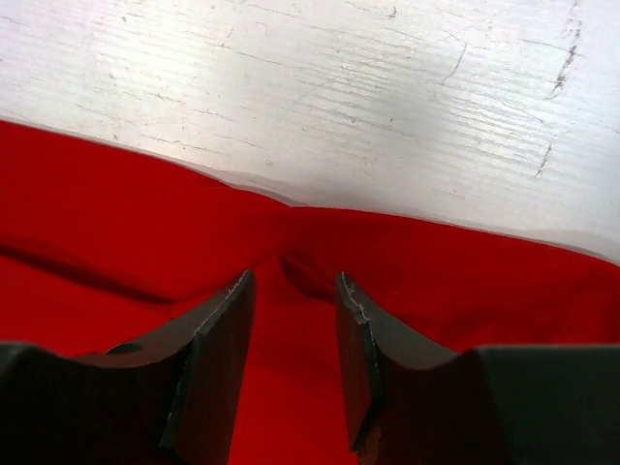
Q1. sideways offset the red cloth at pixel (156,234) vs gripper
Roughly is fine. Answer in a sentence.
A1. It comes to 3 inches to the left.

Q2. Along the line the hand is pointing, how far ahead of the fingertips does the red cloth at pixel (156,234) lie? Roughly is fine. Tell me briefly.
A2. Around 2 inches forward.

